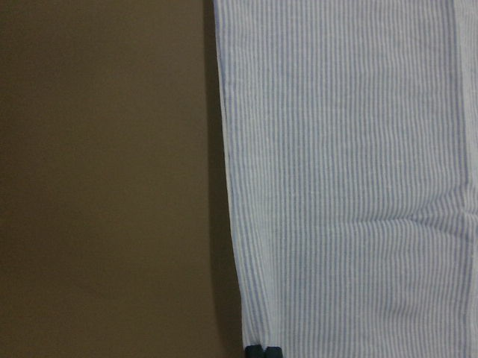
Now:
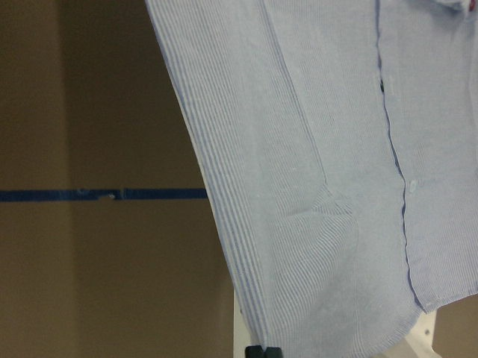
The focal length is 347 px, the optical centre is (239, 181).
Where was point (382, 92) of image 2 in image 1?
out of view
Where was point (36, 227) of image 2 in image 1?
out of view
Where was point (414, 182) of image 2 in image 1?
out of view
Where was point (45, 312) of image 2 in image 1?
out of view
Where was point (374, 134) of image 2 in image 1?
out of view
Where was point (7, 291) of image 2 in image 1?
out of view
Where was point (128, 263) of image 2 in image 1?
out of view
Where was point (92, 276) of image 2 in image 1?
out of view
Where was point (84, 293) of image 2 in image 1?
out of view
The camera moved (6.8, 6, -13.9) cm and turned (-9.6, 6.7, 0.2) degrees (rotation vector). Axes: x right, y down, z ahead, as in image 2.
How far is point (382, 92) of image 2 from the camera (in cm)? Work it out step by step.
Same point in image 1: out of view, so can't triangulate
Estimated depth ≈ 34.6 cm
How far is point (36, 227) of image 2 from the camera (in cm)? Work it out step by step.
Same point in image 1: out of view, so can't triangulate
Estimated depth ≈ 28.2 cm
